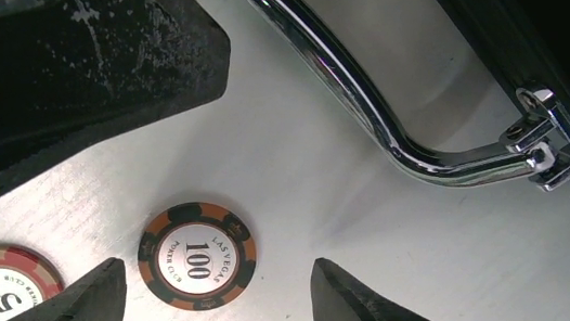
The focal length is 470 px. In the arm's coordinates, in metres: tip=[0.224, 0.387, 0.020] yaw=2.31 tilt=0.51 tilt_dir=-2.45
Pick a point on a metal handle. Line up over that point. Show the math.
Metal handle: at (482, 165)
Where the gripper would land: (218, 252)
Error right in the picture ≈ 0.073 m
Error up in the picture ≈ 0.037 m
Picture right, in the arm's axes = (cos(yaw), sin(yaw)) = (cos(2.31), sin(2.31)) = (-0.674, 0.739)
Picture up, in the arm's axes = (-sin(yaw), cos(yaw)) = (-0.739, -0.674)
Move = error right * picture right + error up * picture up = 0.073 * (-0.674, 0.739) + 0.037 * (-0.739, -0.674) = (-0.077, 0.029) m
New position = tip + move = (0.224, 0.387) + (-0.077, 0.029) = (0.147, 0.416) m
Length of the move = sqrt((-0.077)^2 + 0.029^2) = 0.082 m
Lined up before moving (within 0.02 m)? 0.082 >= 0.02, so no
